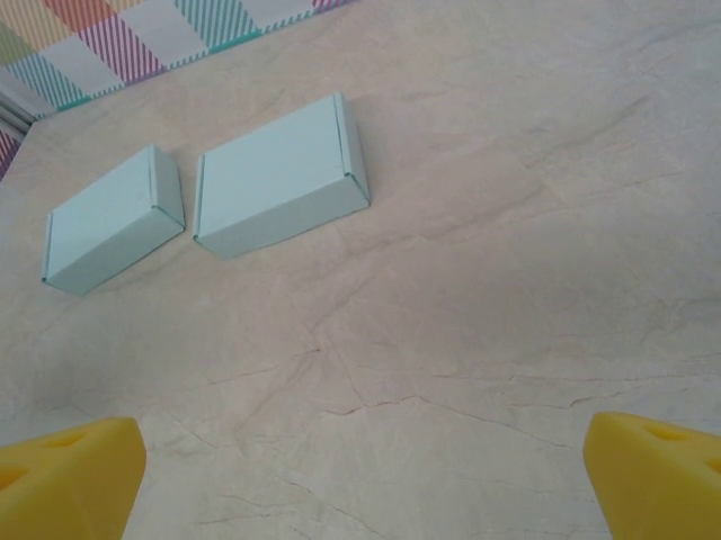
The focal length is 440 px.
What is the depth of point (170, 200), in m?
0.453
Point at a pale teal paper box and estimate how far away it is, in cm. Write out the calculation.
Location: (126, 214)
Opposite edges: (42, 269), (178, 180)
Span in pixels = √((178 - 42)² + (269 - 180)²) = 163 px
Actual span ≈ 16.6 cm
Depth = focal length × actual span / span in pixels = 440 × 16.6 / 163 = 44.8 cm
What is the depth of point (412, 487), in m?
0.262
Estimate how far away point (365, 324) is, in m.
0.323
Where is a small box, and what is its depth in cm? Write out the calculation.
Location: (291, 177)
Opposite edges: (195, 211), (360, 147)
Span in pixels = √((360 - 195)² + (211 - 147)²) = 177 px
Actual span ≈ 15.7 cm
Depth = focal length × actual span / span in pixels = 440 × 15.7 / 177 = 39.0 cm
